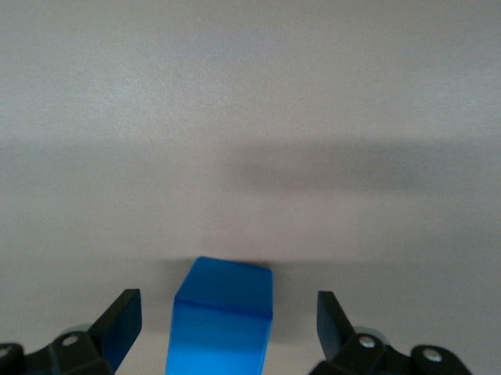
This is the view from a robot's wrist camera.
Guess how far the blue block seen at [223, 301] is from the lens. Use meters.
The estimated depth of the blue block seen at [223, 301] from the camera is 0.149 metres.
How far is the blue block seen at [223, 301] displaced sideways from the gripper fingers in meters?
For the fingers to line up with the blue block seen at [223, 301], the hand should shift 0.004 metres to the left.
